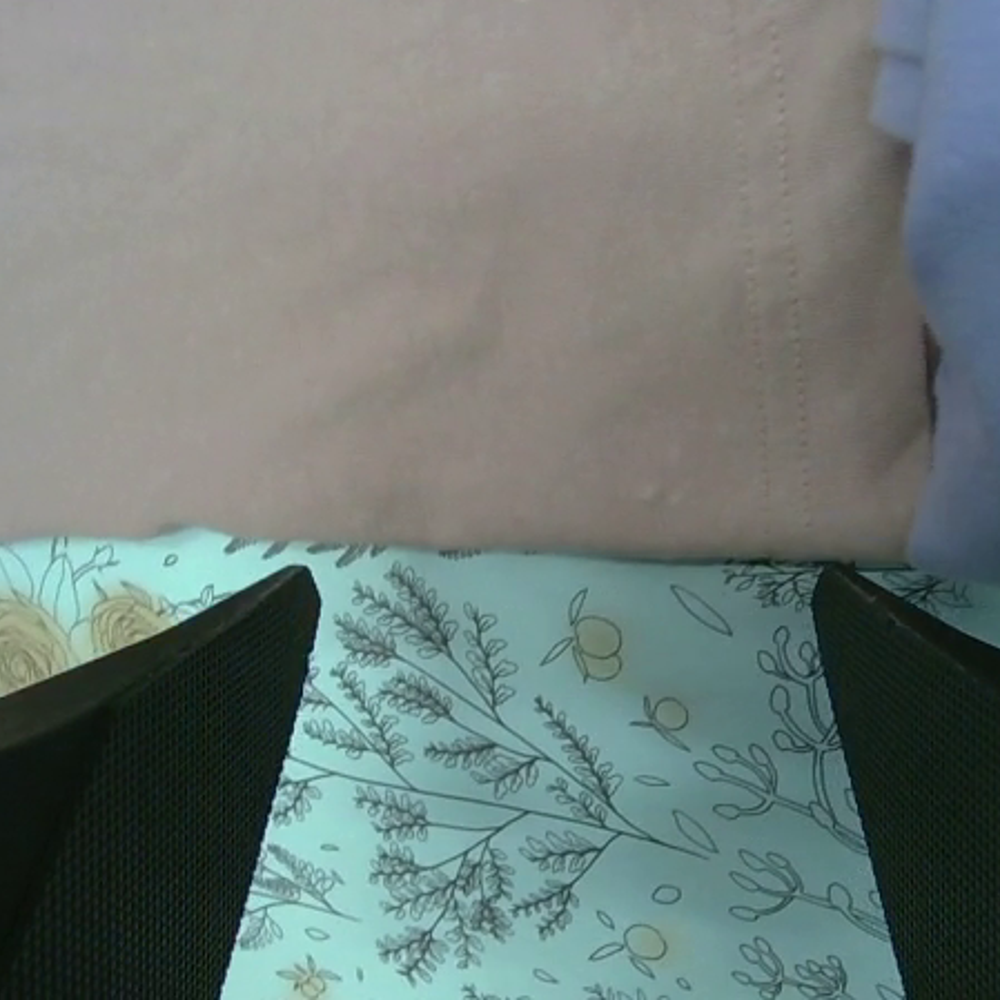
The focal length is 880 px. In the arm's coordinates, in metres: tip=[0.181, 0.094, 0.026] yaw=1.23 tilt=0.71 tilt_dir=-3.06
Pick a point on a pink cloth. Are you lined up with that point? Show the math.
Pink cloth: pixel (439, 237)
Going straight down, the gripper lands at: (594, 556)
Error right in the picture ≈ -0.029 m
Error up in the picture ≈ 0.059 m
Picture right, in the arm's axes = (cos(yaw), sin(yaw)) = (cos(1.23), sin(1.23)) = (0.334, 0.942)
Picture up, in the arm's axes = (-sin(yaw), cos(yaw)) = (-0.942, 0.334)
Move = error right × picture right + error up × picture up = -0.029 × (0.334, 0.942) + 0.059 × (-0.942, 0.334) = (-0.065, -0.008) m
New position = tip + move = (0.181, 0.094) + (-0.065, -0.008) = (0.116, 0.086) m
Distance to move = √((-0.065)² + (-0.008)²) = 0.065 m
Lined up (within 0.02 m)? 0.065 ≥ 0.02, so no
